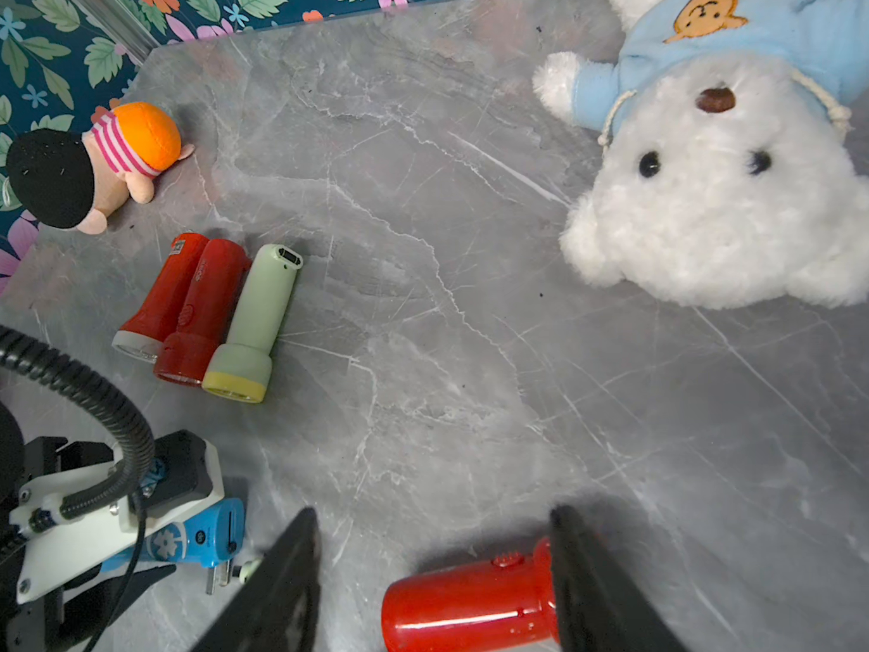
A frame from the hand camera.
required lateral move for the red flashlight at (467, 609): Right.
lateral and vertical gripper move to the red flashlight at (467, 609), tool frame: 0.8 in right, 5.6 in down.
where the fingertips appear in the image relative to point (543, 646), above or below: Above.
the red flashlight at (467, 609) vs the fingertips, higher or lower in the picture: Lower.
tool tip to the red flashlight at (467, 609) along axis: 2.4 in.
